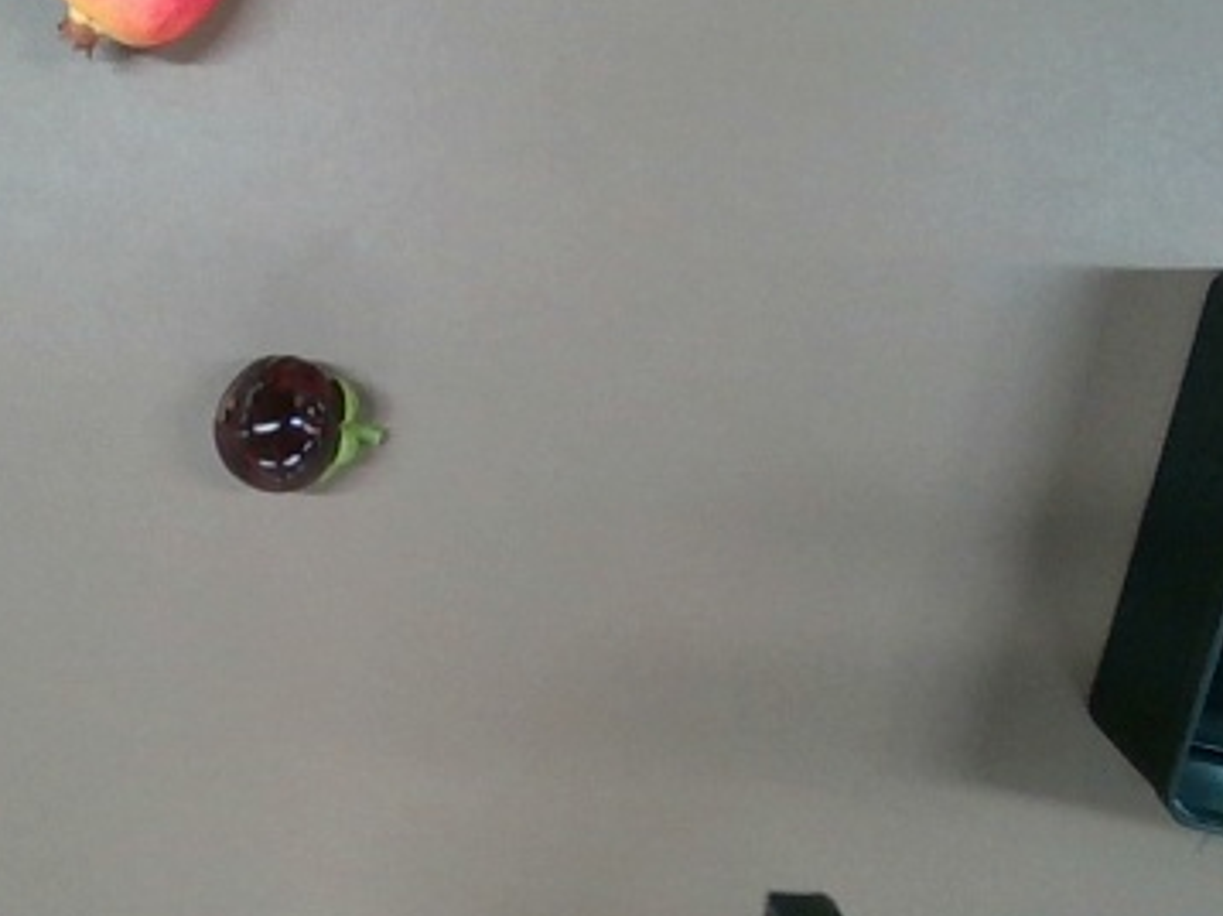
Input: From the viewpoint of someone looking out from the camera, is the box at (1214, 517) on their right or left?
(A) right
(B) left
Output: A
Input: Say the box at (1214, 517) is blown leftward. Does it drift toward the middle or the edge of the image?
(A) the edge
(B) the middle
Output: B
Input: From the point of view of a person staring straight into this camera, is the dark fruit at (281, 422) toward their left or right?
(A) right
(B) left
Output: A
